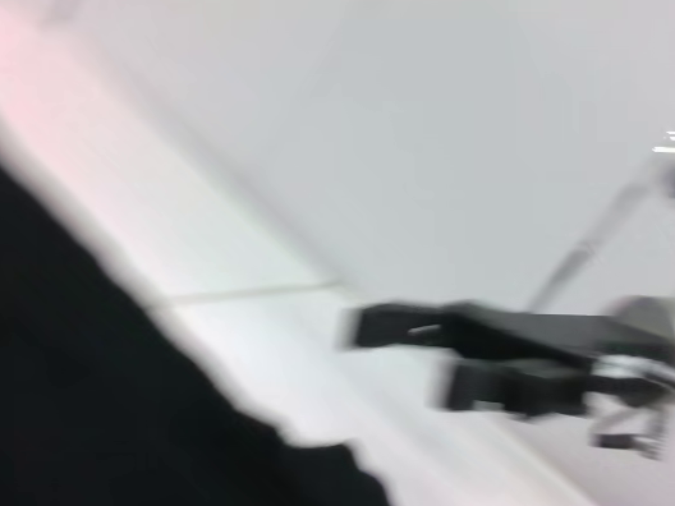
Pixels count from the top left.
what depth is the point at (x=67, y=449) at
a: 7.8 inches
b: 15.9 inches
b

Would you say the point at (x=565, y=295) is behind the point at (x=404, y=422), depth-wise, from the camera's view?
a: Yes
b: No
a

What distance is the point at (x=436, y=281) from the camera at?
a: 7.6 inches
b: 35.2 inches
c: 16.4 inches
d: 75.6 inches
b

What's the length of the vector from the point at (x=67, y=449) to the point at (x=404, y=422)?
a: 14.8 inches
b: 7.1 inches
a

